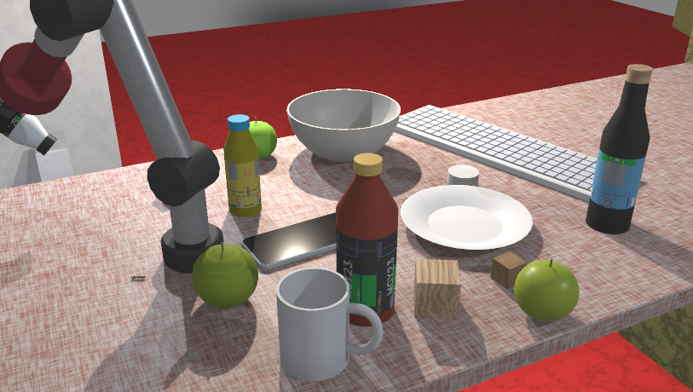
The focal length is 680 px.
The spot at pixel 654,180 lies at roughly 110.6 cm from the camera.
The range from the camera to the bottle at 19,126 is 93.5 cm.
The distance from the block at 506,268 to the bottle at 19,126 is 67.9 cm.
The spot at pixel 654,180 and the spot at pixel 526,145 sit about 21.1 cm from each other.
